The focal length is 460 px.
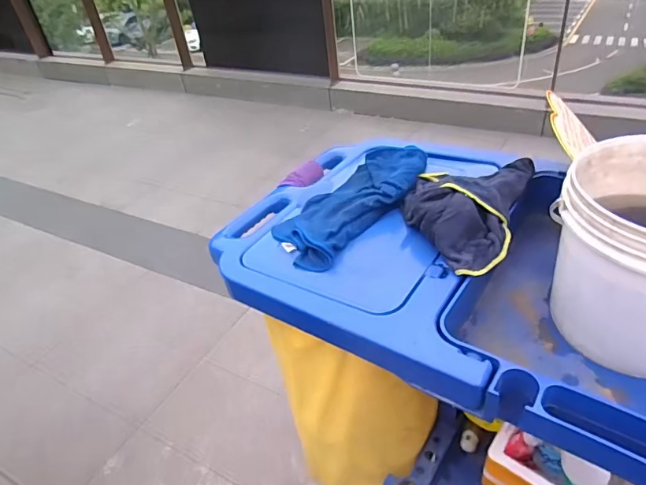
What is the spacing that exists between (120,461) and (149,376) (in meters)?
0.426

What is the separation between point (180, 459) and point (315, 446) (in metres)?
0.774

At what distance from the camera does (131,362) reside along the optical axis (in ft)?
6.310

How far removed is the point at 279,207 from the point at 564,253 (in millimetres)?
445

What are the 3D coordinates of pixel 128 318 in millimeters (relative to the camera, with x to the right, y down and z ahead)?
(-845, 329, 2055)

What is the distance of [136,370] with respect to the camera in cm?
189.0

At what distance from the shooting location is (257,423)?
57.41 inches

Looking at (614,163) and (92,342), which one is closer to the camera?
(614,163)

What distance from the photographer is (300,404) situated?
2.619 ft

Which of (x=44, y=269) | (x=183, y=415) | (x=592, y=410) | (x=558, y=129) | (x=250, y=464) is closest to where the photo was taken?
(x=592, y=410)

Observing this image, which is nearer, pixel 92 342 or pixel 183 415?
pixel 183 415

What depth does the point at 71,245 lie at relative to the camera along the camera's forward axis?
2.345 m

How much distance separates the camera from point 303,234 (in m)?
0.618

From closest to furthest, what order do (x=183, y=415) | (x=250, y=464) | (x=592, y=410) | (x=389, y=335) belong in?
(x=592, y=410) < (x=389, y=335) < (x=250, y=464) < (x=183, y=415)

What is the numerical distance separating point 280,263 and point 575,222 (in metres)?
0.370

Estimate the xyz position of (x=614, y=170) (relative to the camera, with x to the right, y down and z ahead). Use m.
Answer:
(0.361, -0.089, 0.549)

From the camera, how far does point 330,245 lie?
602mm

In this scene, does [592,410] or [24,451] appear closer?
[592,410]

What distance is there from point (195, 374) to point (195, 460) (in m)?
0.312

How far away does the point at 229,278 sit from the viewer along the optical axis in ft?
2.119

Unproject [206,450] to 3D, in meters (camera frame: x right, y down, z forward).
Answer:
(-0.356, 0.642, 1.445)

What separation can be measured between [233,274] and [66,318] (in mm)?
1742

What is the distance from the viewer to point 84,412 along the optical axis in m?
1.565
